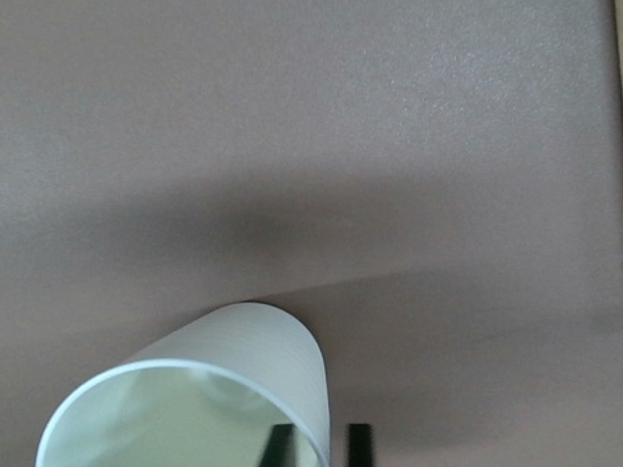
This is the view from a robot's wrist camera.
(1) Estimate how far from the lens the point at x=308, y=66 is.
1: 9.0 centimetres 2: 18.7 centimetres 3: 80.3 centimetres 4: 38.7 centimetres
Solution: 2: 18.7 centimetres
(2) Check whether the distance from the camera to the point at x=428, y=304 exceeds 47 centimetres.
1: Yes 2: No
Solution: 2: No
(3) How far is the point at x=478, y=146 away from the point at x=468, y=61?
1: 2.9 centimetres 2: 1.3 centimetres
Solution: 1: 2.9 centimetres
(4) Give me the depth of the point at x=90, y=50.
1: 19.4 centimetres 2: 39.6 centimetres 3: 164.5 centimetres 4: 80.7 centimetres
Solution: 1: 19.4 centimetres
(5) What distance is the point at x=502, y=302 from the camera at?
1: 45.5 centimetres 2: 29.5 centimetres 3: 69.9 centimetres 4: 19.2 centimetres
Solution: 4: 19.2 centimetres
